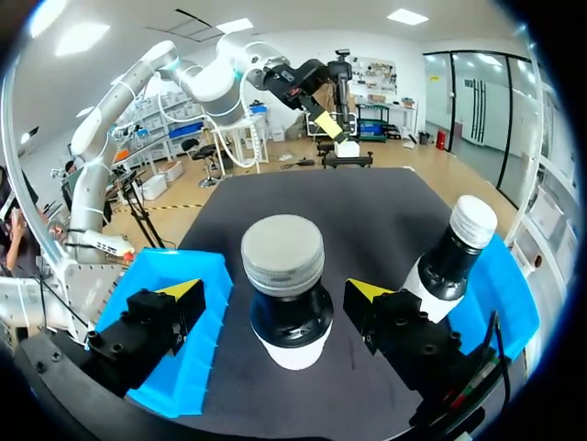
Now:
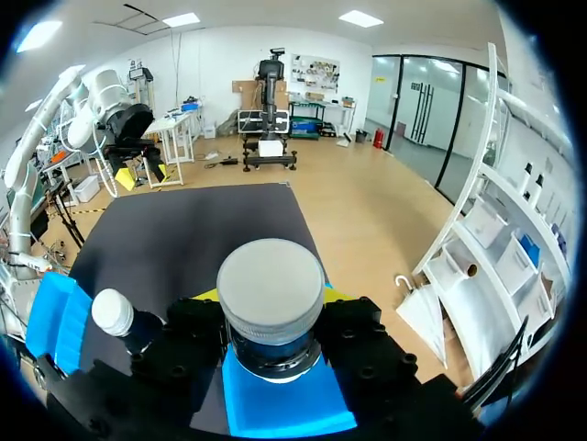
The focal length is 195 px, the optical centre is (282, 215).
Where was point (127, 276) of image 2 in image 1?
hidden
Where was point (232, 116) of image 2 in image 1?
[299, 119]
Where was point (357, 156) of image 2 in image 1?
[422, 158]
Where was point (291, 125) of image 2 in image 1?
[358, 127]
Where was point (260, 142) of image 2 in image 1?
[336, 143]
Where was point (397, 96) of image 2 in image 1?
[453, 94]
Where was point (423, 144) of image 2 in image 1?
[481, 144]
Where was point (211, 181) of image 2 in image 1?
hidden
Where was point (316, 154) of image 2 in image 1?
[386, 156]
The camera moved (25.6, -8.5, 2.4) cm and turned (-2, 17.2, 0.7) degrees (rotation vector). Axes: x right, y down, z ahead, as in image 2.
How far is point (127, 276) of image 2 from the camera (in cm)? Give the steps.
Same point in image 1: hidden, so can't triangulate
Estimated depth ~ 31.8 cm
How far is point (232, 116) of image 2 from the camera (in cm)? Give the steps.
Same point in image 1: (299, 119)
Lens distortion: too large to triangulate
Estimated depth ~ 353.7 cm
